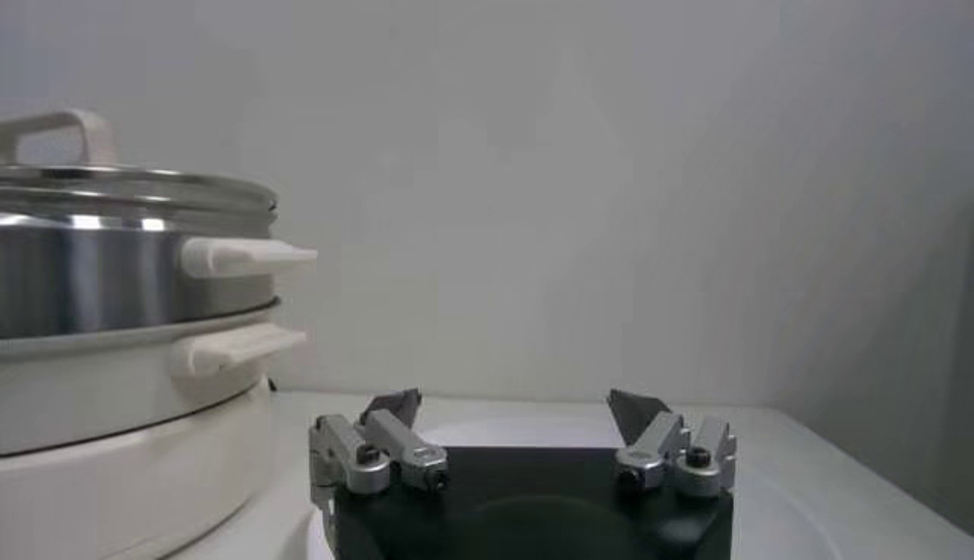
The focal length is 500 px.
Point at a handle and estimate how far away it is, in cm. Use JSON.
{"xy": [210, 352], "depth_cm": 28.9}
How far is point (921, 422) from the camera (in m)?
0.60
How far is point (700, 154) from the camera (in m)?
0.59
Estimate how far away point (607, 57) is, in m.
0.59
